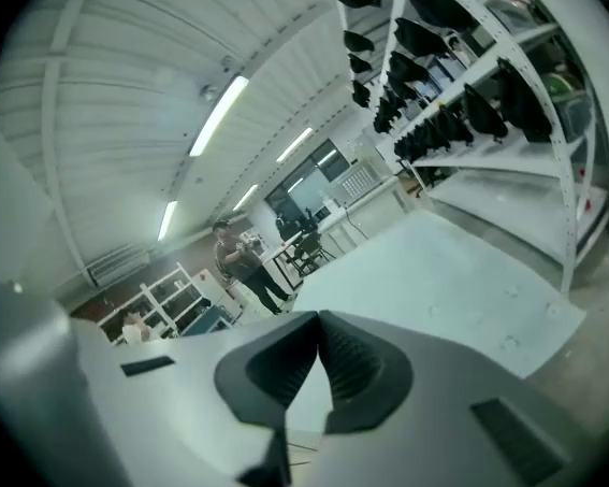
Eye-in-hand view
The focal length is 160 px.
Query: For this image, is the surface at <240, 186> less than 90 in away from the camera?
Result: No.
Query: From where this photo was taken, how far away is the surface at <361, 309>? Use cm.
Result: About 43.3 cm.
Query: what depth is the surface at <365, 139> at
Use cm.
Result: About 404.3 cm.
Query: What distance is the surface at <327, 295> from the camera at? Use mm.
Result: About 635 mm.
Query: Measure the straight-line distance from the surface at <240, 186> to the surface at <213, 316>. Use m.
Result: About 3.413 m.
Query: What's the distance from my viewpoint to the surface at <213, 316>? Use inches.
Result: About 86.8 in.
